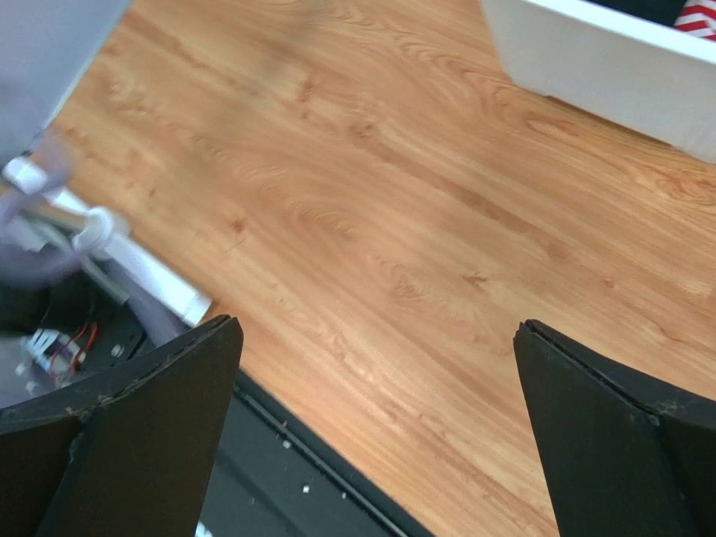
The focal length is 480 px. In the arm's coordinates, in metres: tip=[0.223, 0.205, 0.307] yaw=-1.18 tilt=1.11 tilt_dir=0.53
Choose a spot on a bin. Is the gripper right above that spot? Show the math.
Bin: pixel (646, 89)
Where the gripper would land: (470, 351)
Error right in the picture ≈ 0.139 m
Error up in the picture ≈ 0.174 m
Picture right, in the arm's axes = (cos(yaw), sin(yaw)) = (cos(-1.18), sin(-1.18)) = (0.381, -0.925)
Picture up, in the arm's axes = (-sin(yaw), cos(yaw)) = (0.925, 0.381)
Move = error right × picture right + error up × picture up = 0.139 × (0.381, -0.925) + 0.174 × (0.925, 0.381) = (0.214, -0.062) m
New position = tip + move = (0.223, 0.205) + (0.214, -0.062) = (0.437, 0.143) m
Length of the move = √(0.214² + (-0.062)²) = 0.223 m
Lined up (within 0.02 m)? 0.223 ≥ 0.02, so no
